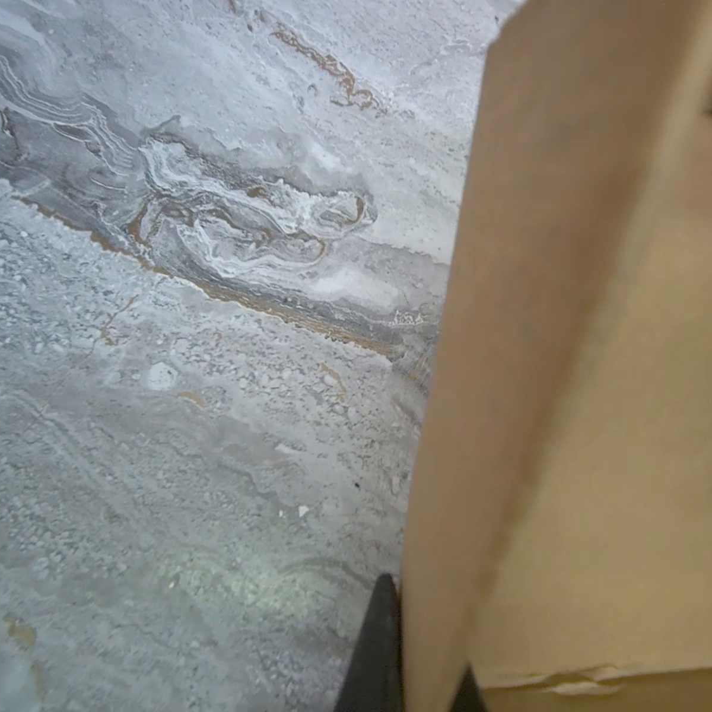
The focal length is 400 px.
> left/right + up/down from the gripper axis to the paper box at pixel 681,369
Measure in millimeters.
Right: 90 mm; up: 27 mm.
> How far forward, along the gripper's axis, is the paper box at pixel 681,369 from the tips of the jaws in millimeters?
~55 mm.
